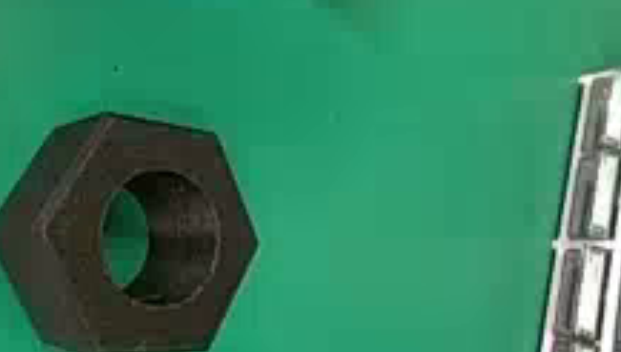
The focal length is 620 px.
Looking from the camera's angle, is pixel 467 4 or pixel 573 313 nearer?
pixel 467 4

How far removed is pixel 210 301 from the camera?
23.1cm

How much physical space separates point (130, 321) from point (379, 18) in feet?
0.874

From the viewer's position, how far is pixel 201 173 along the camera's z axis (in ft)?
0.768

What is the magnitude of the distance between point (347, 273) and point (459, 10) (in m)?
0.217

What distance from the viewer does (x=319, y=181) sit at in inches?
13.98

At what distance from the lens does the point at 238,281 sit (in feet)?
0.797

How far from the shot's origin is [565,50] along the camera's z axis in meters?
0.596

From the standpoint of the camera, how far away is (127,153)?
0.683ft

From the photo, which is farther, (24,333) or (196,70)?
(196,70)

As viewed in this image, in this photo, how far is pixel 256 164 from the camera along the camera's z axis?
32.0cm

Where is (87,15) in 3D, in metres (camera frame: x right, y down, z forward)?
(-0.094, -0.068, 0.253)

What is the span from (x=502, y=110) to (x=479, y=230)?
0.099 meters

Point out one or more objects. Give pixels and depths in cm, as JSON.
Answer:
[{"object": "nut", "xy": [75, 258], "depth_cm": 19.1}]

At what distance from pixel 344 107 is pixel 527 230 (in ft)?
0.779

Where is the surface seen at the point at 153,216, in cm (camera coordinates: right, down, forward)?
(-6.9, 1.8, 26.3)

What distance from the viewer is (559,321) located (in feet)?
1.737

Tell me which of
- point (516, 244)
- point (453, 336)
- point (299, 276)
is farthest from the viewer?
point (516, 244)
